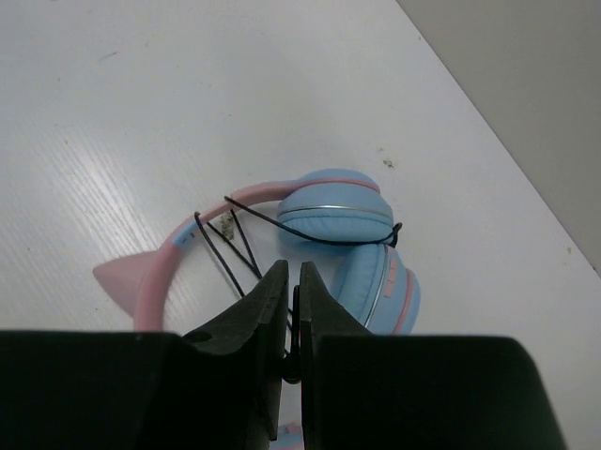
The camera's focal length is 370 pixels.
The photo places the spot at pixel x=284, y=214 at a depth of 10.4 inches.
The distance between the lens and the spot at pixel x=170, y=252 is 10.9 inches.
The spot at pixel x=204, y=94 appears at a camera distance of 12.7 inches.
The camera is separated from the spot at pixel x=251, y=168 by 12.5 inches.
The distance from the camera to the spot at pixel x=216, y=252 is 11.3 inches.
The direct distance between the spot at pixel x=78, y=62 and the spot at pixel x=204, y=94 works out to 4.0 inches.
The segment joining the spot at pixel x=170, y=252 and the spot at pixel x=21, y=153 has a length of 5.1 inches.
